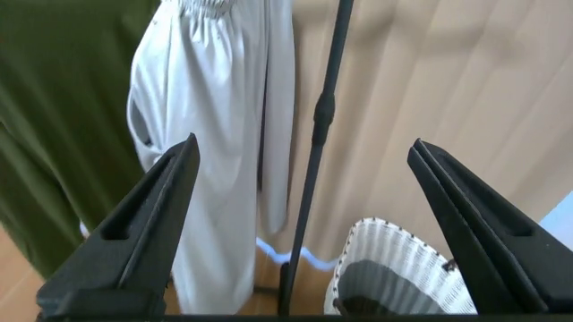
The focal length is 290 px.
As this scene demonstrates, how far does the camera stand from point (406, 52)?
0.679m

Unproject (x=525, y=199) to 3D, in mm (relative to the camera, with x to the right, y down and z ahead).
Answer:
(731, 113, 863)

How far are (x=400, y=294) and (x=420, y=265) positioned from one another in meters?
0.154

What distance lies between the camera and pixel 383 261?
848mm

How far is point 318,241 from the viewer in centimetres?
112.3

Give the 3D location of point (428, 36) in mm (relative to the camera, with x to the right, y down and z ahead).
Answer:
(329, -285, 651)

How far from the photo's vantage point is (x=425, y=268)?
2.438 feet

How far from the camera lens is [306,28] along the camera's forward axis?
2.076ft

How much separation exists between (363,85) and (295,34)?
0.216 metres

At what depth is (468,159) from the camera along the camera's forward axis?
2.686 feet

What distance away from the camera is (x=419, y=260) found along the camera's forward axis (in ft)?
2.465

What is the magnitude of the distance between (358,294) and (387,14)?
801 mm

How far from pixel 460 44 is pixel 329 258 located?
834mm

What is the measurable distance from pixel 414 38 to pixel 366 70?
12.3cm

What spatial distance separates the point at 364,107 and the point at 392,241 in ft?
1.213

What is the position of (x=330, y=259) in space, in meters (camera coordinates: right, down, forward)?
(0.186, 0.380, 1.132)

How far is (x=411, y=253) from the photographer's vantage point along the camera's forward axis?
0.764 m

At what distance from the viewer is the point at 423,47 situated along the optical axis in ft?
2.194
